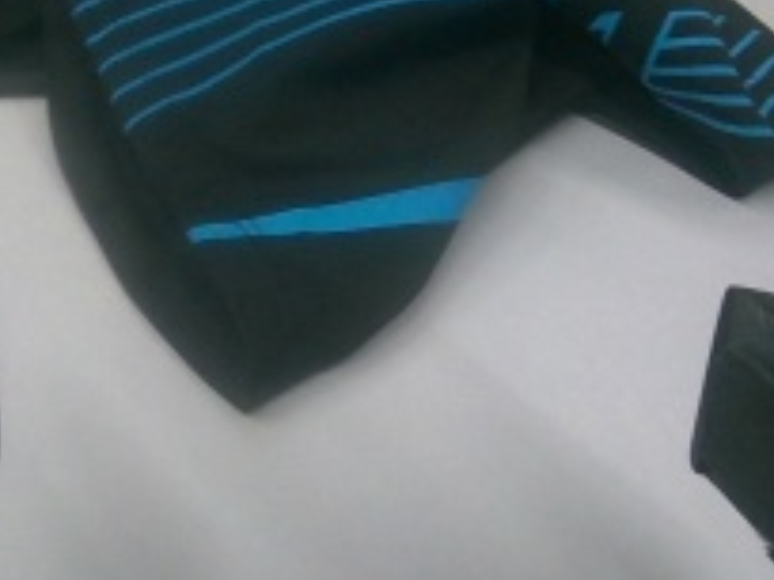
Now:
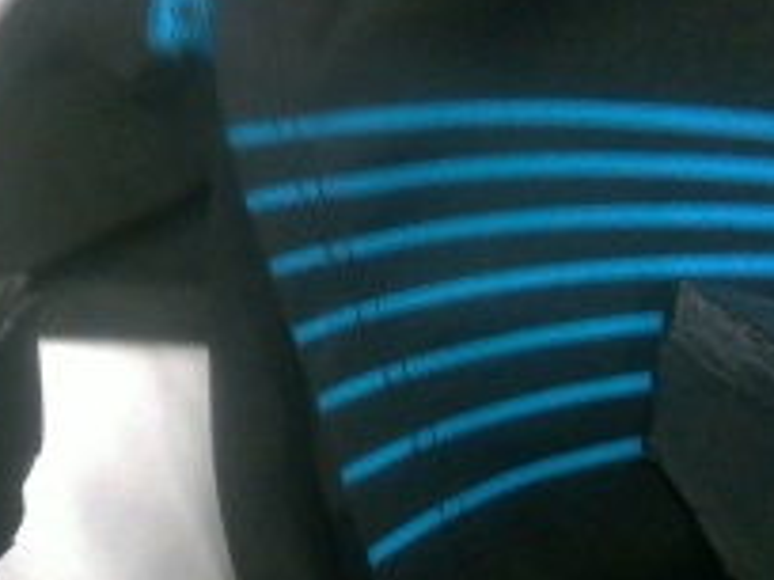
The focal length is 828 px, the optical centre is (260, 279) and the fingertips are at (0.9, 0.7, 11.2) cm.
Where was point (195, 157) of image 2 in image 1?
[34, 2]
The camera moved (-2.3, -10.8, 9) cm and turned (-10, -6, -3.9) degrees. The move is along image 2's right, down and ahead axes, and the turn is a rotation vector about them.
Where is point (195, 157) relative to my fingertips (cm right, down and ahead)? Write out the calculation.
Match in image 1: (34, 2)
Lens distortion: small
With the camera's turn undone = (34, 2) rotated by (10, 6, 3.9) degrees = (136, -175)
Disparity in y = -175 - 157 = -332 px
Pixels from centre = -175 - 279 = -454 px
Depth = (focal length * move down - pixels from centre * move ahead) / disparity = (828 * (-10.8) - (-454) * 9) / (-332) = (-8942.4 - (-4086)) / (-332) = -4856.4 / (-332) = 14.6 cm
Right of the camera = (x - centre x) * depth / focal length = (195 - 260) * 14.6 / 828 = -1.1 cm
Down from the camera = (y - centre y) * depth / focal length = (157 - 279) * 14.6 / 828 = -2.2 cm
From the fingertips = (right, down, depth) - fingertips = (-1.1, -2.2, 14.6) - (0.9, 0.7, 11.2) = (-2.0, -2.9, 3.4) cm
If I closed now, would that point be between the fingertips? no
